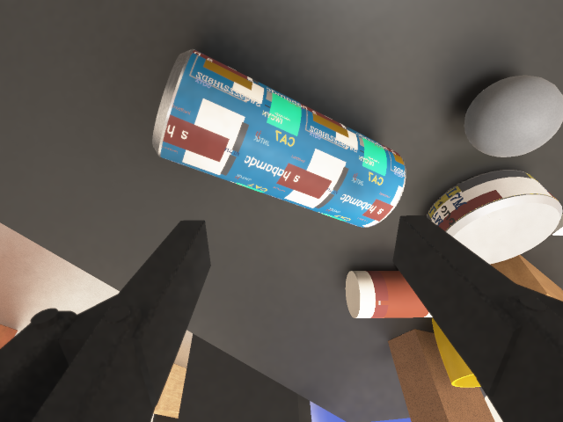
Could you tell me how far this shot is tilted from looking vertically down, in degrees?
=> 46°
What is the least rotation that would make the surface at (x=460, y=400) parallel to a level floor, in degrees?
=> 90°
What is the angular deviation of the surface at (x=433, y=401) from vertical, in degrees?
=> 0°
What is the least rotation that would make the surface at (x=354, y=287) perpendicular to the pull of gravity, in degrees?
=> 90°
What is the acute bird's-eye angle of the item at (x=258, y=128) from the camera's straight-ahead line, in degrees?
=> 60°
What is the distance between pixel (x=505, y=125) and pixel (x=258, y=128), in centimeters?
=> 12 cm
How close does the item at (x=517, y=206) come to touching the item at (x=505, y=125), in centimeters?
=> 4 cm
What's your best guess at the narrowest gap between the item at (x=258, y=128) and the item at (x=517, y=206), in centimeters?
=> 7 cm
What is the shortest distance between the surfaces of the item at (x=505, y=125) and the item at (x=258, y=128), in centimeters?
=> 4 cm
